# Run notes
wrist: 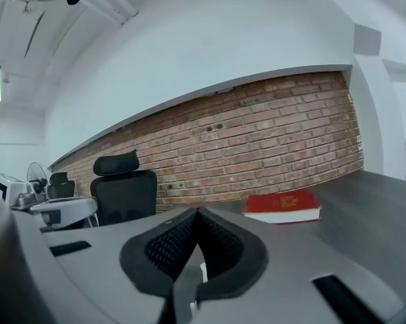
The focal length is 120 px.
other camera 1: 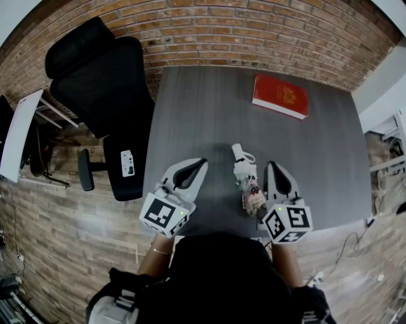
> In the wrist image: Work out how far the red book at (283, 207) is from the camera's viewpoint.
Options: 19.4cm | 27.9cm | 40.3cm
40.3cm
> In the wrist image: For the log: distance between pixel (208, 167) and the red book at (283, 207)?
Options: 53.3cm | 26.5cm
53.3cm
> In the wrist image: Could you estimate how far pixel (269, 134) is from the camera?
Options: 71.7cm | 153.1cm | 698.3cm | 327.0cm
71.7cm
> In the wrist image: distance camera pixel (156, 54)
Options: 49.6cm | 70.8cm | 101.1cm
70.8cm
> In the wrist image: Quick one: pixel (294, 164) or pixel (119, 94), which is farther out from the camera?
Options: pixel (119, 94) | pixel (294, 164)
pixel (119, 94)
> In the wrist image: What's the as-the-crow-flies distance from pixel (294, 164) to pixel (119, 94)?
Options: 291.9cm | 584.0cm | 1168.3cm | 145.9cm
145.9cm
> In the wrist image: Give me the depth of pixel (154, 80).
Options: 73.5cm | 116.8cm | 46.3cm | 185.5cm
73.5cm
